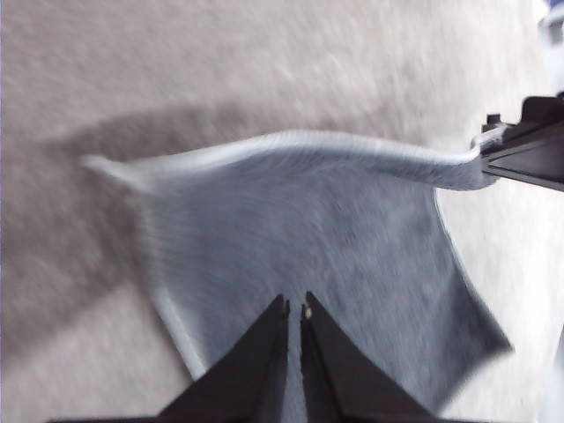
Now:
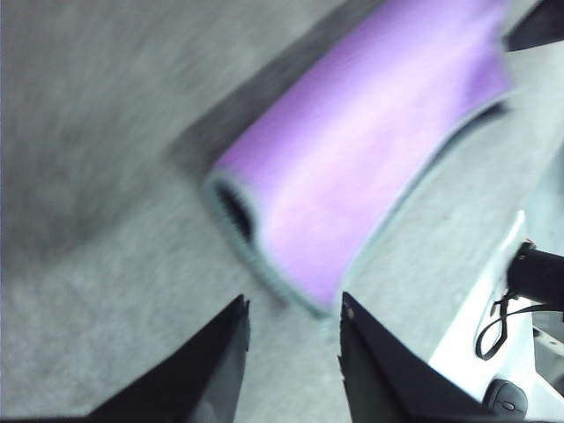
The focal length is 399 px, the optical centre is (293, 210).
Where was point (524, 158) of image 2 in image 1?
[531, 379]
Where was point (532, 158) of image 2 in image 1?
[538, 377]
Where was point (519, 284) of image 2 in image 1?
out of view
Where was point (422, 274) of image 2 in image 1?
out of view
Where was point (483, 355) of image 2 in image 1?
out of view
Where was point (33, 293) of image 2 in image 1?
out of view
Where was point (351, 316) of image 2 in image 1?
on the gripper
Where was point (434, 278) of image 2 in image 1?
out of view
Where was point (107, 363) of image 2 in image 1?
out of view
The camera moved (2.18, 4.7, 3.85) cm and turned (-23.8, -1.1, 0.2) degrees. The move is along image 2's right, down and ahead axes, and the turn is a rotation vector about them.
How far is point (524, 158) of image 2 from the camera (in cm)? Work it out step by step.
Match in image 1: (531, 379)
Lens distortion: small
With the camera's turn undone = (531, 379) rotated by (23.8, 1.1, -0.2) degrees = (522, 204)
Shift in y = 204 - 158 = 46 px
Pixels from centre = 204 - 210 = -6 px
Depth = (focal length × move down - pixels from centre × move ahead) / shift = (399 × 4.7 - (-6) × 3.85) / 46 = (1875.3 - (-23.1)) / 46 = 1898.4 / 46 = 41.3 cm
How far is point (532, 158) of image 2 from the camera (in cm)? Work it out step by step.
Match in image 1: (538, 377)
Lens distortion: small
With the camera's turn undone = (538, 377) rotated by (23.8, 1.1, -0.2) degrees = (529, 202)
Shift in y = 202 - 158 = 44 px
Pixels from centre = 202 - 210 = -8 px
Depth = (focal length × move down - pixels from centre × move ahead) / shift = (399 × 4.7 - (-8) × 3.85) / 44 = (1875.3 - (-30.8)) / 44 = 1906.1 / 44 = 43.3 cm
